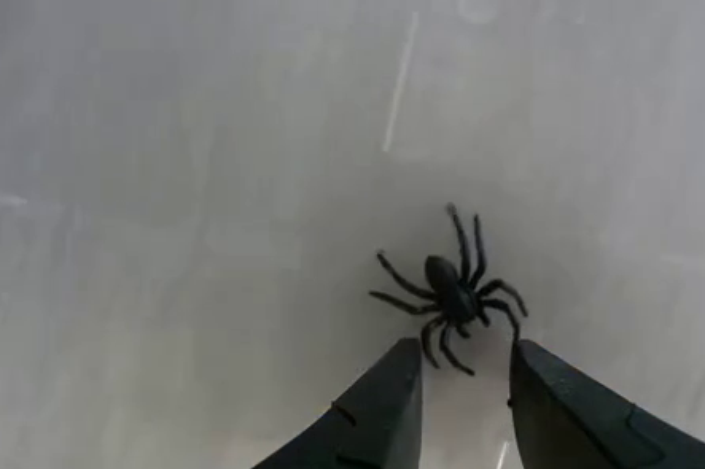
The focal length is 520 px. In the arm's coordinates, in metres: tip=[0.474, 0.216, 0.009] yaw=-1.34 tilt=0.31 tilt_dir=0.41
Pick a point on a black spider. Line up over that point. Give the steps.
Black spider: pixel (455, 293)
Spot straight below the gripper: (479, 371)
Error right in the picture ≈ -0.004 m
Error up in the picture ≈ 0.016 m
Picture right, in the arm's axes = (cos(yaw), sin(yaw)) = (cos(-1.34), sin(-1.34)) = (0.229, -0.973)
Picture up, in the arm's axes = (-sin(yaw), cos(yaw)) = (0.973, 0.229)
Move = error right × picture right + error up × picture up = -0.004 × (0.229, -0.973) + 0.016 × (0.973, 0.229) = (0.015, 0.008) m
Goal = tip + move = (0.474, 0.216) + (0.015, 0.008) = (0.489, 0.224) m
Length of the move = √(0.015² + 0.008²) = 0.017 m
Lined up to begin with (within 0.02 m)? 0.017 < 0.02, so yes
